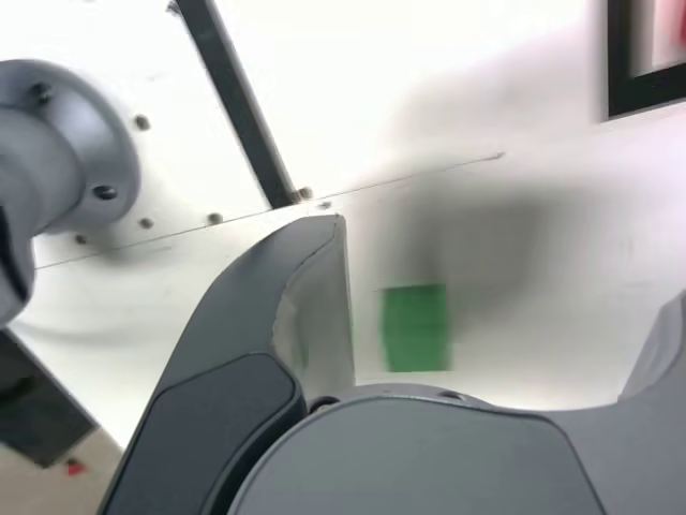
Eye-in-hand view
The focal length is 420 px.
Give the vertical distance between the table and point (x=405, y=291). 0 mm
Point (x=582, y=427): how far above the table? 191 mm
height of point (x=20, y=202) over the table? 68 mm
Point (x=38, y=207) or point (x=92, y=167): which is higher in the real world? Point (x=38, y=207)
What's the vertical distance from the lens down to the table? 229 mm
